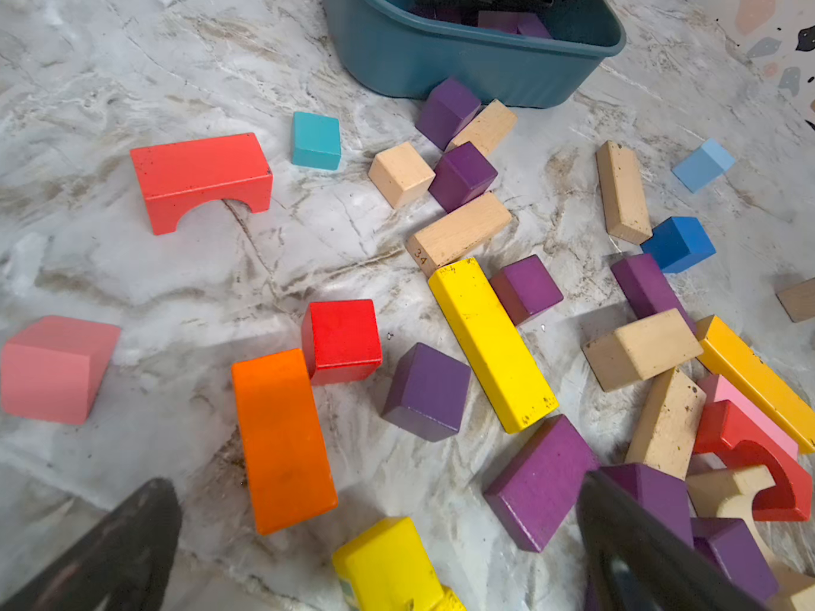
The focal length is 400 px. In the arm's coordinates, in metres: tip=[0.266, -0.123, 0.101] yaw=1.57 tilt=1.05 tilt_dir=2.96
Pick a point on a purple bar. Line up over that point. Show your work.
Purple bar: pixel (533, 493)
Spot straight below the gripper: (330, 502)
Error right in the image ≈ 0.097 m
Error up in the image ≈ 0.005 m
Image right, in the arm's axes = (cos(yaw), sin(yaw)) = (cos(1.57), sin(1.57)) = (0.001, 1.000)
Image up, in the arm's axes = (-sin(yaw), cos(yaw)) = (-1.000, 0.001)
Move = error right × image right + error up × image up = 0.097 × (0.001, 1.000) + 0.005 × (-1.000, 0.001) = (-0.005, 0.097) m
Goal = tip + move = (0.266, -0.123) + (-0.005, 0.097) = (0.261, -0.026) m
Length of the move = √((-0.005)² + 0.097²) = 0.097 m
Lined up before the move (within 0.02 m)? 0.097 ≥ 0.02, so no
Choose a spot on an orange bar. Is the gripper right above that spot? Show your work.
Orange bar: pixel (280, 429)
Spot straight below the gripper: (330, 502)
Error right in the image ≈ -0.021 m
Error up in the image ≈ 0.022 m
Image right, in the arm's axes = (cos(yaw), sin(yaw)) = (cos(1.57), sin(1.57)) = (0.001, 1.000)
Image up, in the arm's axes = (-sin(yaw), cos(yaw)) = (-1.000, 0.001)
Move = error right × image right + error up × image up = -0.021 × (0.001, 1.000) + 0.022 × (-1.000, 0.001) = (-0.022, -0.021) m
Goal = tip + move = (0.266, -0.123) + (-0.022, -0.021) = (0.244, -0.144) m
Length of the move = √((-0.022)² + (-0.021)²) = 0.030 m
Lined up (within 0.02 m)? 0.030 ≥ 0.02, so no
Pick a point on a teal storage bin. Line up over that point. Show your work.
Teal storage bin: pixel (399, 51)
Spot straight below the gripper: (330, 502)
Error right in the image ≈ 0.024 m
Error up in the image ≈ 0.233 m
Image right, in the arm's axes = (cos(yaw), sin(yaw)) = (cos(1.57), sin(1.57)) = (0.001, 1.000)
Image up, in the arm's axes = (-sin(yaw), cos(yaw)) = (-1.000, 0.001)
Move = error right × image right + error up × image up = 0.024 × (0.001, 1.000) + 0.233 × (-1.000, 0.001) = (-0.233, 0.024) m
Goal = tip + move = (0.266, -0.123) + (-0.233, 0.024) = (0.033, -0.099) m
Length of the move = √((-0.233)² + 0.024²) = 0.234 m
Lined up before the move (within 0.02 m)? 0.234 ≥ 0.02, so no
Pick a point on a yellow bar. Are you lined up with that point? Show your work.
Yellow bar: pixel (517, 390)
Spot straight below the gripper: (330, 502)
Error right in the image ≈ 0.096 m
Error up in the image ≈ 0.048 m
Image right, in the arm's axes = (cos(yaw), sin(yaw)) = (cos(1.57), sin(1.57)) = (0.001, 1.000)
Image up, in the arm's axes = (-sin(yaw), cos(yaw)) = (-1.000, 0.001)
Move = error right × image right + error up × image up = 0.096 × (0.001, 1.000) + 0.048 × (-1.000, 0.001) = (-0.048, 0.096) m
Goal = tip + move = (0.266, -0.123) + (-0.048, 0.096) = (0.218, -0.027) m
Length of the move = √((-0.048)² + 0.096²) = 0.107 m
Lined up (within 0.02 m)? 0.107 ≥ 0.02, so no
